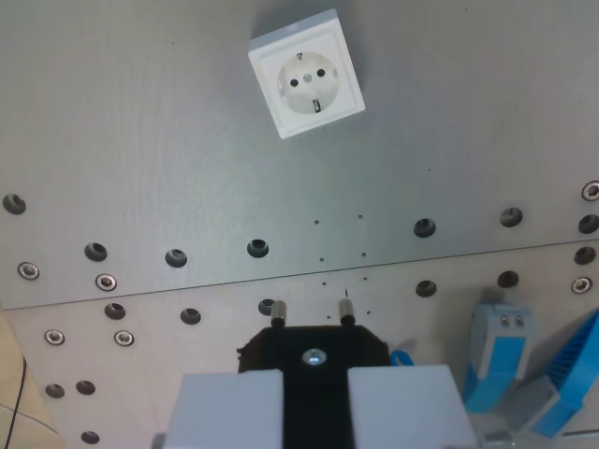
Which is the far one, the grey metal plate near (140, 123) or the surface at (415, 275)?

surface at (415, 275)

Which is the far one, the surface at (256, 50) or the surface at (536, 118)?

surface at (536, 118)

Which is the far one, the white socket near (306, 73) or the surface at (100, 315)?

surface at (100, 315)

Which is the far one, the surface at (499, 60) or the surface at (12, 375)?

surface at (12, 375)

